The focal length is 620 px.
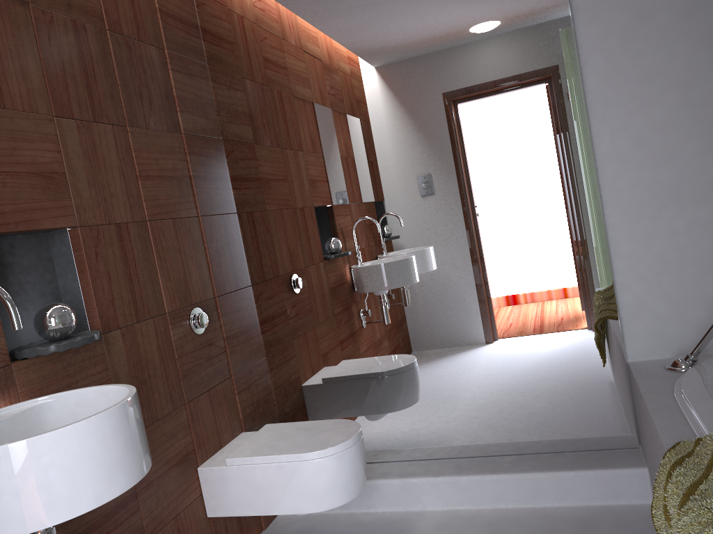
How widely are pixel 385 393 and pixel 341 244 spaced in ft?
2.10

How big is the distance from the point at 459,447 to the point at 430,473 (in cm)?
17

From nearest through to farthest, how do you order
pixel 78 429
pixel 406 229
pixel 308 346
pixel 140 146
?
pixel 78 429, pixel 140 146, pixel 406 229, pixel 308 346

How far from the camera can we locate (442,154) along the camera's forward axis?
7.73 feet

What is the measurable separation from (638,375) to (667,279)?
1.22ft

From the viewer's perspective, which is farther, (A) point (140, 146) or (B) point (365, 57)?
(B) point (365, 57)

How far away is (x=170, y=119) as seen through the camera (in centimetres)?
229

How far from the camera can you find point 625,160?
219cm

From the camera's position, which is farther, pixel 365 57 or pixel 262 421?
pixel 262 421

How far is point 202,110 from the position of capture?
2498 mm

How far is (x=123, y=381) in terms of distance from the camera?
6.06ft

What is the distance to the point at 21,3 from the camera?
1.70m

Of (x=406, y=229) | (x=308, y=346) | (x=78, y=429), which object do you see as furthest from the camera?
(x=308, y=346)

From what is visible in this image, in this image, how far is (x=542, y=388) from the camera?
92.6 inches

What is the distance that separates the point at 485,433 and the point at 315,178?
1229mm

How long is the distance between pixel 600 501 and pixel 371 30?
1.93 m

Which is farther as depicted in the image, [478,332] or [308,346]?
[308,346]

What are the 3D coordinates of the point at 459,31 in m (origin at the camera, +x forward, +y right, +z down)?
(2.28, 0.38, -0.87)

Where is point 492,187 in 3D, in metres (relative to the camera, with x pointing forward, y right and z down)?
(2.31, 0.51, -0.30)

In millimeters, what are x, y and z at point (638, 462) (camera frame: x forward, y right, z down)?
(2171, 990, 689)

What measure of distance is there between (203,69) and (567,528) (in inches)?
87.3

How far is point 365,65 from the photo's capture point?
2400 mm

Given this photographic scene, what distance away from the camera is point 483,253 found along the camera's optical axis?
235cm
